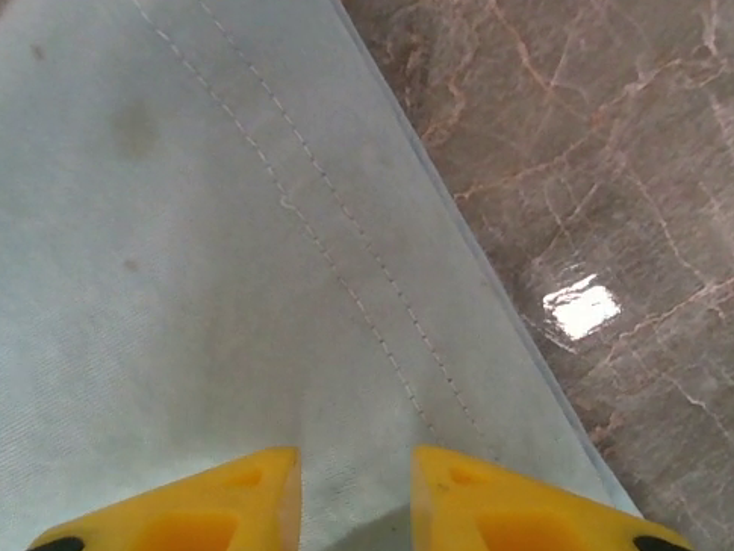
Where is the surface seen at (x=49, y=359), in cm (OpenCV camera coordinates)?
(-5.5, 1.4, 10.1)

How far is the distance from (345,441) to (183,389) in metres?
0.030

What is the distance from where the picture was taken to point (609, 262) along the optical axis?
0.105 metres

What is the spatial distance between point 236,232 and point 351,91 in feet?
0.097

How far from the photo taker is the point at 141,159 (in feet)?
0.306

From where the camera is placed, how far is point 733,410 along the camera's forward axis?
11.7 cm

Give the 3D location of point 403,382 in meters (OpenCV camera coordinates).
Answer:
(0.006, 0.019, 0.107)

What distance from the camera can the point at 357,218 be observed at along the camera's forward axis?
0.098 m

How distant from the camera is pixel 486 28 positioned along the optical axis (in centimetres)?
9.1

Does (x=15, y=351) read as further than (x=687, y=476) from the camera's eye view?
No

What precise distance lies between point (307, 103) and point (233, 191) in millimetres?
19

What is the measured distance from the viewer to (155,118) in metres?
0.092

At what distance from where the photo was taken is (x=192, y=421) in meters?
0.106

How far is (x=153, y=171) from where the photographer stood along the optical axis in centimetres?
9.4

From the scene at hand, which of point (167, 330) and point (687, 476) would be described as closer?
point (167, 330)

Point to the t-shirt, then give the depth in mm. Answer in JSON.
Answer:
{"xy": [168, 241], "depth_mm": 97}

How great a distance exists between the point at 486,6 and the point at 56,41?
6.6 cm
